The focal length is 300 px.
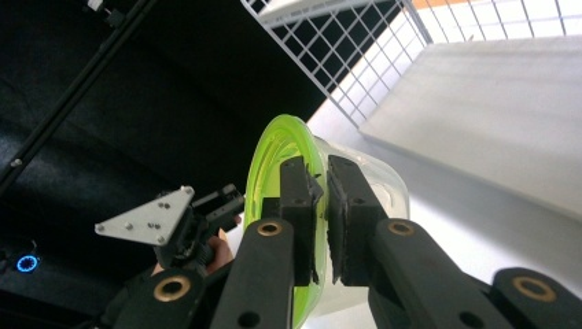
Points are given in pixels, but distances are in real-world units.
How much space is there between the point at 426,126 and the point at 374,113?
8.8 centimetres

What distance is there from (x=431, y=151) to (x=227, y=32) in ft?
3.419

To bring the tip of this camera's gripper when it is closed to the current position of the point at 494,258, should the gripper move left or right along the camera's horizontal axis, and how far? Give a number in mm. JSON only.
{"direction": "right", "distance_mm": 142}

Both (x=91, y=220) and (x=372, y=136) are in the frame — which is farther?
(x=91, y=220)

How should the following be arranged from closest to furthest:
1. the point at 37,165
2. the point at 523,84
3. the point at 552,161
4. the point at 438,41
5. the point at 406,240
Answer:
the point at 406,240, the point at 552,161, the point at 523,84, the point at 438,41, the point at 37,165

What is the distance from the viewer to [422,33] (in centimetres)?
39.7

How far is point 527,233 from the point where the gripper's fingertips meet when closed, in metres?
0.195

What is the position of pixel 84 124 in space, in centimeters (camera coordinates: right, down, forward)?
(-71.9, -14.0, 103.3)

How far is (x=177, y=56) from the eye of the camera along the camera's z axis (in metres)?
1.096

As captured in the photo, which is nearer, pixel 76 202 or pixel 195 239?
pixel 195 239

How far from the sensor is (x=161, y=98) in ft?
3.672

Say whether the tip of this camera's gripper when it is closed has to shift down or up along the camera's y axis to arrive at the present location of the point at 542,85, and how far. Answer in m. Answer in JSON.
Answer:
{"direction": "up", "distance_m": 0.073}

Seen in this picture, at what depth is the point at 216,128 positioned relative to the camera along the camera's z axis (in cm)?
123.1

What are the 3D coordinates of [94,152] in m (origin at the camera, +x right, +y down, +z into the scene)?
(-0.711, -0.041, 1.072)

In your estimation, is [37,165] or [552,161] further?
[37,165]

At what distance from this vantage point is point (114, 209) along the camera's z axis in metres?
1.162

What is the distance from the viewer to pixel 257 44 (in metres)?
1.187

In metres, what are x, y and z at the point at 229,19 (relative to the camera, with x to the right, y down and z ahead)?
(-0.228, -0.543, 1.117)

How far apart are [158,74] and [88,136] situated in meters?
0.329

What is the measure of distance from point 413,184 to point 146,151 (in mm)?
1085

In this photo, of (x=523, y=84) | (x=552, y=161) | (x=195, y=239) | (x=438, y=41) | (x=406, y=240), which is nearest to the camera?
(x=406, y=240)

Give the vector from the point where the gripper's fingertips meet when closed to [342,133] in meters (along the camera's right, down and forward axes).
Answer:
(0.067, -0.051, 0.327)

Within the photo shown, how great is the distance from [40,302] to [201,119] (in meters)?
0.966

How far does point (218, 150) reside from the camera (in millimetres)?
1258

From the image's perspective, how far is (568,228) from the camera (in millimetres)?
199

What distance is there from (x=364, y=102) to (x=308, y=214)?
1.250 feet

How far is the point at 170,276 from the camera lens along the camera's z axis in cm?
6.0
